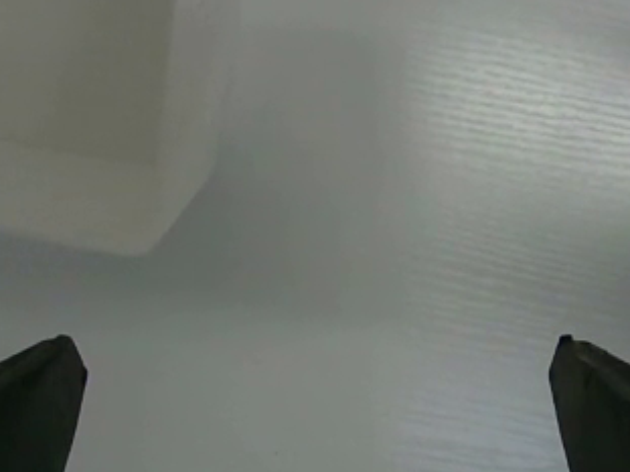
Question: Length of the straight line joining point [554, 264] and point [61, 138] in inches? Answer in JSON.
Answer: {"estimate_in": 7.0}

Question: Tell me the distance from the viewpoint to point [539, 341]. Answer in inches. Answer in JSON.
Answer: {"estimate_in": 11.4}

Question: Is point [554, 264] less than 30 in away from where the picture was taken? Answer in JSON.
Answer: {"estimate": true}

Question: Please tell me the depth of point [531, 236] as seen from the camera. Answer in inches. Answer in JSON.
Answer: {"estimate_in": 11.0}

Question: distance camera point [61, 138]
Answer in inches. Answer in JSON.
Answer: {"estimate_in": 10.7}

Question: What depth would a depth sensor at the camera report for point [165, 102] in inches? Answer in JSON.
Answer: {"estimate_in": 10.5}

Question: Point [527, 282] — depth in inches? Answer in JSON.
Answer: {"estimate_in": 11.2}

